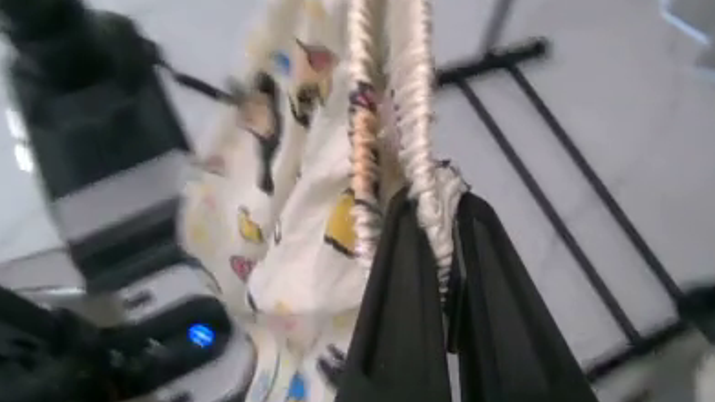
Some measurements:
How far from the camera would you say the spot at <620, 289> is (meters)? Leave out the unit. Answer: 1.15
The spot at <507, 19> vs the spot at <578, 187>, which is nearer the lens? Answer: spot at <578, 187>
is the spot at <672, 315> more distant from the lens than the spot at <650, 84> Answer: no
Estimate the true distance between the spot at <650, 84> and the spot at <578, 187>. Give it in meters. Leave out the unit. Answer: 0.40
camera to the spot at <203, 72> distance pls
Give it in meters. Leave out the unit. Answer: 1.30
The spot at <203, 72> to the spot at <507, 19>, how far (meters)? Leave out the unit. Answer: 0.76
Report the depth value at the spot at <205, 57>. Give it in meters. Leave out the unit. Answer: 1.32
